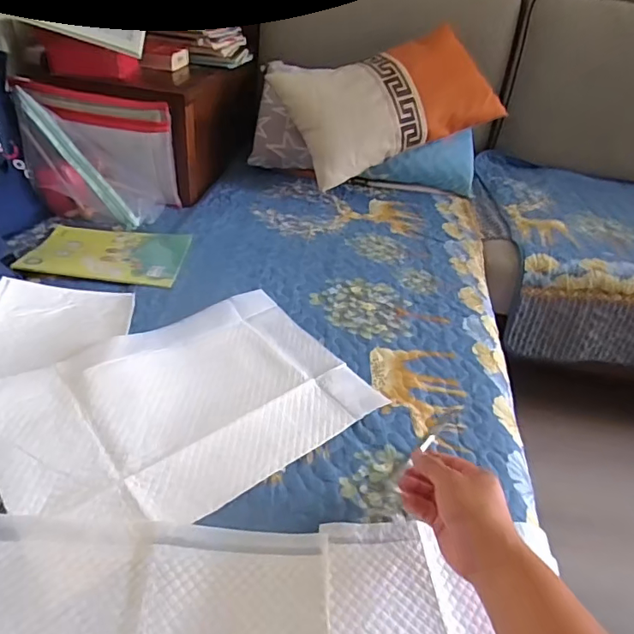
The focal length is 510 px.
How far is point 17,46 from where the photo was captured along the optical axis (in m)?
1.06

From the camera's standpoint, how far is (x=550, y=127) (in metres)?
1.67

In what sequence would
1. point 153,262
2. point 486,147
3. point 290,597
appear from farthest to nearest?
point 486,147
point 153,262
point 290,597

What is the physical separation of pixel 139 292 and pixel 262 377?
27.6 cm

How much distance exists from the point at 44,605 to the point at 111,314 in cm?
41.1

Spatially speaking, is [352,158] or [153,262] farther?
[352,158]

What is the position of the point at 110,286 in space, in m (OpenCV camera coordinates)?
(-0.337, -0.050, 0.829)

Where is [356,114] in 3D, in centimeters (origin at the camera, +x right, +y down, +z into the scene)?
(9.3, -47.4, 118.5)

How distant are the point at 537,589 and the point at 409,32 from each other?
1.61 metres

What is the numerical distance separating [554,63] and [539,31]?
0.11 metres

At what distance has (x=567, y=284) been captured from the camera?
1.10 m

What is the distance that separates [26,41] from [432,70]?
917mm

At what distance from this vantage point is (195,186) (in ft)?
3.77

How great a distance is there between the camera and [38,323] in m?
0.72

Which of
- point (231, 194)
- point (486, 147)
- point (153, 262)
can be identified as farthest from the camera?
point (486, 147)

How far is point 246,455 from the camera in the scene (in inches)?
23.11

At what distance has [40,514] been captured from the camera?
499mm

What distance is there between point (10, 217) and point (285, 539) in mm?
810

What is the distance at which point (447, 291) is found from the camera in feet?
3.10

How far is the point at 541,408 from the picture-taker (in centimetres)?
144.9

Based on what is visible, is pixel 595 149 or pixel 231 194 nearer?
pixel 231 194

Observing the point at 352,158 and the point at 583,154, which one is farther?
the point at 583,154

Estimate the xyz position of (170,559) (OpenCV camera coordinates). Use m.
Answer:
(-0.139, 0.228, 0.478)
